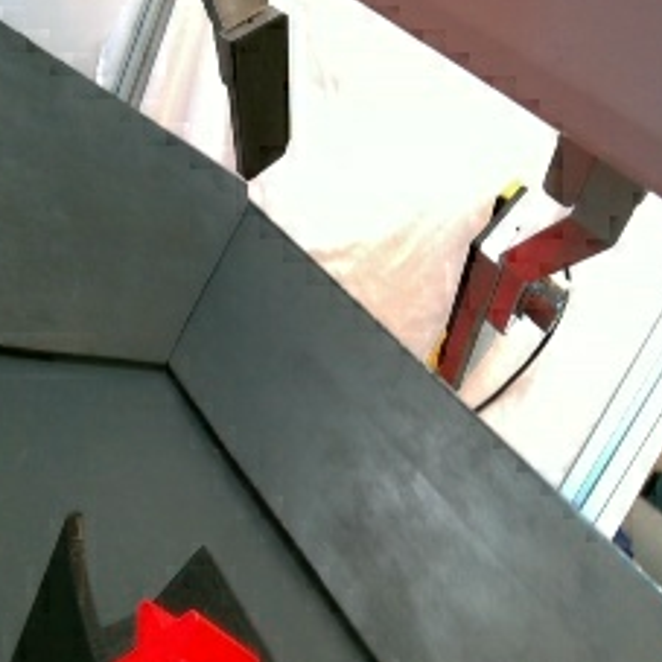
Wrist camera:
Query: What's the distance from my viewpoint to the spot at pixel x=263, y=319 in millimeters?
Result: 513
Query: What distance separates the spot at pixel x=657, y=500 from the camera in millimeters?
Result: 2894
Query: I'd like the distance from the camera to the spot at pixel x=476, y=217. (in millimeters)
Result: 555
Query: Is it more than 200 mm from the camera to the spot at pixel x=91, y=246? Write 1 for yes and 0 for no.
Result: 1
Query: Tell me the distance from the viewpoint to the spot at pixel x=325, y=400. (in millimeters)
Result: 462
